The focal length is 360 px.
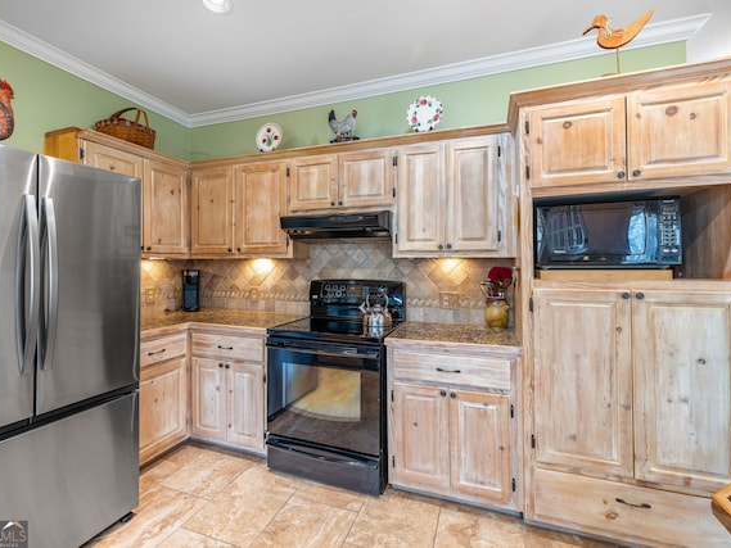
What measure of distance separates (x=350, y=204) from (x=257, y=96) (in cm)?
137

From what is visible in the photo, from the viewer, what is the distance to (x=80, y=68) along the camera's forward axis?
2518 millimetres

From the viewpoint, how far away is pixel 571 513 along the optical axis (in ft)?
6.04

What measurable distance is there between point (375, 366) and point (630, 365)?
128cm

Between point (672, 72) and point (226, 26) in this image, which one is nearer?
point (672, 72)

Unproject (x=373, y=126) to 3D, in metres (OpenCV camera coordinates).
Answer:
(0.06, -1.20, 2.91)

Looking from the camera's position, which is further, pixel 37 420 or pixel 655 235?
pixel 655 235

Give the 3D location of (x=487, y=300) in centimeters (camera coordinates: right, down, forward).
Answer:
(85, 19, 253)

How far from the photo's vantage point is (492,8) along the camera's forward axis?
6.69ft

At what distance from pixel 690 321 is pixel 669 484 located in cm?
77

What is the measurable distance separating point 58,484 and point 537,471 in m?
2.31

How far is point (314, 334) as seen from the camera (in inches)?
90.6

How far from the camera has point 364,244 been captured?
293 centimetres

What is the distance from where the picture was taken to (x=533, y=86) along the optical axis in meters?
2.54

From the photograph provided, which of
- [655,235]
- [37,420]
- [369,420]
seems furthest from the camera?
[369,420]

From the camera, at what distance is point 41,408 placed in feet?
4.96

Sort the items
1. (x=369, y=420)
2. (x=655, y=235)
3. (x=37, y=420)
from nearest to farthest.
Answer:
1. (x=37, y=420)
2. (x=655, y=235)
3. (x=369, y=420)

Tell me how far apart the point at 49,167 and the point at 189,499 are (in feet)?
6.37

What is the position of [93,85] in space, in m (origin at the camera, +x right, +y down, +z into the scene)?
(-2.06, -1.43, 2.65)

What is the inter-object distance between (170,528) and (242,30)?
289 centimetres

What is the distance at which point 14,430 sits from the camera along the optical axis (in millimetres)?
1443

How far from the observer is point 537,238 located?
2.01m
